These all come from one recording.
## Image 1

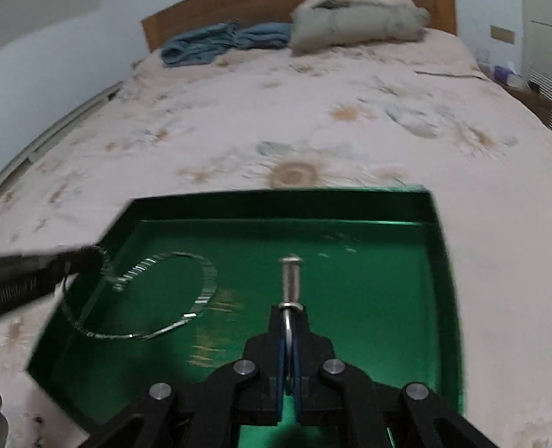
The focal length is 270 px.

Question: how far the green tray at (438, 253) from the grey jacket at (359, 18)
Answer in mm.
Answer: Somewhere around 988mm.

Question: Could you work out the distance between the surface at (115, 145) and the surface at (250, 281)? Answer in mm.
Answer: Straight line: 594mm.

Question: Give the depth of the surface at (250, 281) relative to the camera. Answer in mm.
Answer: Around 198mm.

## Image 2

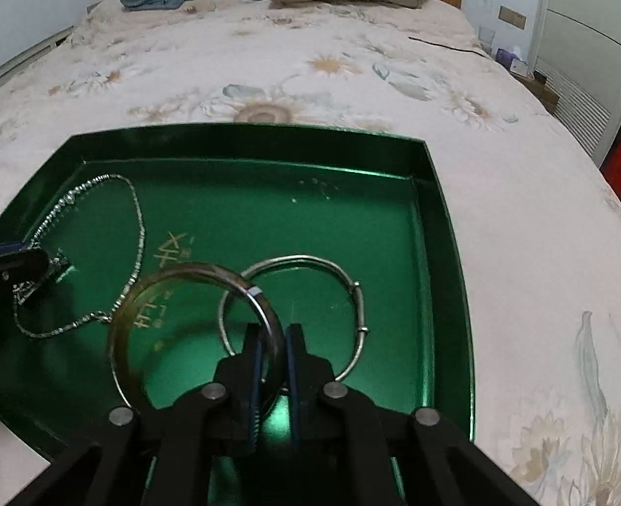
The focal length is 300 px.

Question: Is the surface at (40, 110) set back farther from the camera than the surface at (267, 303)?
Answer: Yes.

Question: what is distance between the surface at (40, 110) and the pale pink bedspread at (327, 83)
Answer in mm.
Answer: ~501mm

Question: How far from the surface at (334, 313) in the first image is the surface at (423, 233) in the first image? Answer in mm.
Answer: I get 98mm.

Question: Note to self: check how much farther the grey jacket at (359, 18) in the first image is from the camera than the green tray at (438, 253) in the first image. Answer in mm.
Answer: About 583mm.

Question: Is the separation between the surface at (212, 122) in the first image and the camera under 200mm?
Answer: No.

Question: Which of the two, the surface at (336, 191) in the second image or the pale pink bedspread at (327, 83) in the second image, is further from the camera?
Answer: The pale pink bedspread at (327, 83) in the second image is deeper.

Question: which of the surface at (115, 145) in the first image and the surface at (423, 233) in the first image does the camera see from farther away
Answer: The more distant is the surface at (115, 145) in the first image.

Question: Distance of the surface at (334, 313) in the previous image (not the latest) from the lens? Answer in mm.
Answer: 165mm or so.

